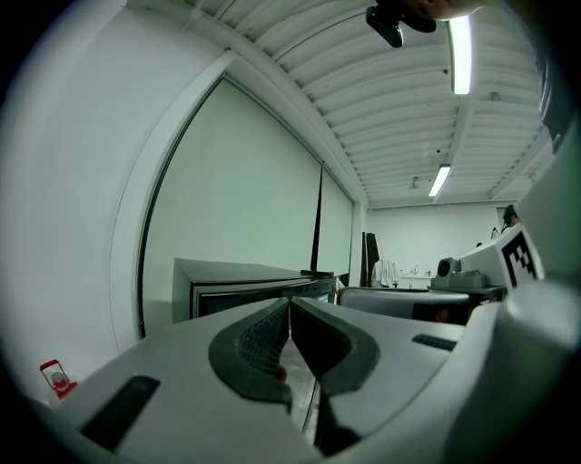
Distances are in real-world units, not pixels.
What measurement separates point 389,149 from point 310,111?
1.492 metres

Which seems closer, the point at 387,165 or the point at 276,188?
the point at 276,188

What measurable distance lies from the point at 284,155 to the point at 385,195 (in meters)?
3.313

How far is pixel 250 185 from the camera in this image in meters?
1.030

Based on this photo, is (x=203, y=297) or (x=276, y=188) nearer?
(x=203, y=297)

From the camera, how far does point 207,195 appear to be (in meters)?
0.765

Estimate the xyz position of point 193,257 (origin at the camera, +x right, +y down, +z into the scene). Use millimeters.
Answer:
(-549, 155, 691)

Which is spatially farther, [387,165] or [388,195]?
[388,195]

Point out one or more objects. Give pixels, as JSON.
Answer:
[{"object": "fridge", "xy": [245, 285]}]

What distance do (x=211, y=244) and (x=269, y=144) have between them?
104.5cm

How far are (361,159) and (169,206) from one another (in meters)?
2.791

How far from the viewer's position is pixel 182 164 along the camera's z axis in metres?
0.627

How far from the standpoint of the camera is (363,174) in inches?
103.13

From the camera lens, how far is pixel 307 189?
167.5cm

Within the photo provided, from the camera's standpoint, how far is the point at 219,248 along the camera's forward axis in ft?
2.711

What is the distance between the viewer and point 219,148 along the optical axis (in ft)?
2.654

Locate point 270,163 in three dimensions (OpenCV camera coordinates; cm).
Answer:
(-17.9, -63.6, 120.5)

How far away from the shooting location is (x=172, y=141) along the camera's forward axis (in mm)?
546
